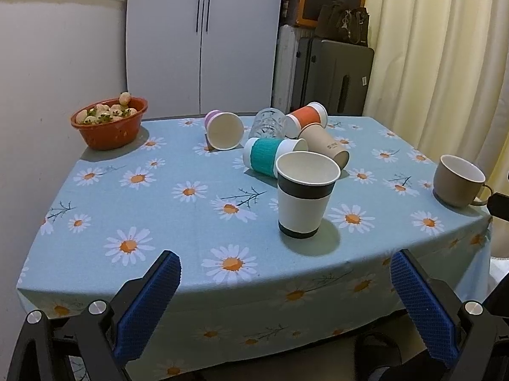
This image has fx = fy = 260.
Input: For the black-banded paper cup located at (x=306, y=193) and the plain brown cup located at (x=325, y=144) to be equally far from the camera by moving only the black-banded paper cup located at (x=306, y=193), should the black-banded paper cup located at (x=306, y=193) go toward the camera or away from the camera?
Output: away from the camera
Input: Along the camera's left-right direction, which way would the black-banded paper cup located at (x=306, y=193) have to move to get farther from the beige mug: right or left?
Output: left
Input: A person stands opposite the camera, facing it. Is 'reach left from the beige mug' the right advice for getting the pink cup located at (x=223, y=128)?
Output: no
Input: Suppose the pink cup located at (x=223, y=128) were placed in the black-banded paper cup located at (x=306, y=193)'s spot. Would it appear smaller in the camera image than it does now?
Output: no
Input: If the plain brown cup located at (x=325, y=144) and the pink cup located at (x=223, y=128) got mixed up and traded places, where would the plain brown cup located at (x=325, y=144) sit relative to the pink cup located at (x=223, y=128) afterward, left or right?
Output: left
